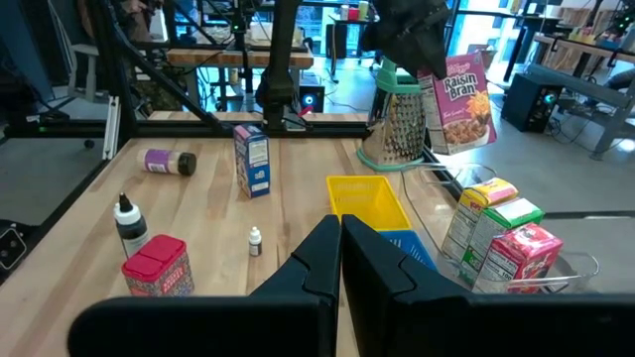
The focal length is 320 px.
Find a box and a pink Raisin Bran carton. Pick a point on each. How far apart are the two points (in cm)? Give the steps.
Box: pixel (250, 139), depth ~ 55.7 cm
Pink Raisin Bran carton: pixel (457, 108), depth ~ 41.4 cm
Offset in the image plane ~ 29.6 cm
Depth offset = 55.7 - 41.4 = 14.3 cm
Total distance = sqrt(offset in the image plane**2 + depth offset**2) = sqrt(29.6**2 + 14.3**2) = 32.9 cm
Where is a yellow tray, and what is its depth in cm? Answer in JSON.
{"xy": [362, 196], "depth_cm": 60.4}
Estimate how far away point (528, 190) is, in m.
2.250
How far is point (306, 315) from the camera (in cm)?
3.4
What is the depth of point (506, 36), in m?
4.403
